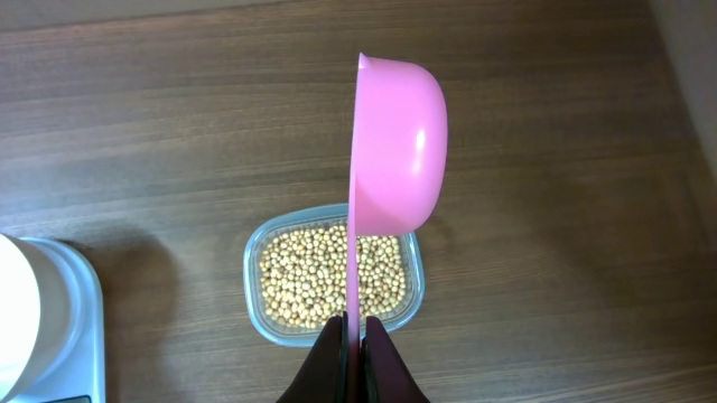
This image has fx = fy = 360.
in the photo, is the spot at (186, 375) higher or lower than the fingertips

In the photo, the spot at (186, 375) appears lower than the fingertips.

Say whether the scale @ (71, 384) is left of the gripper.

yep

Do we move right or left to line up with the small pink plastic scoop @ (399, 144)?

It's right for the small pink plastic scoop @ (399, 144).

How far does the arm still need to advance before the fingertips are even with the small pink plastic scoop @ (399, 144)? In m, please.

It's 0.040 m.

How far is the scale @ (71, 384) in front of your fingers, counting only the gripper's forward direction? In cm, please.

16.6 cm.

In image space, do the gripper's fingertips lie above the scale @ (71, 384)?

Yep.

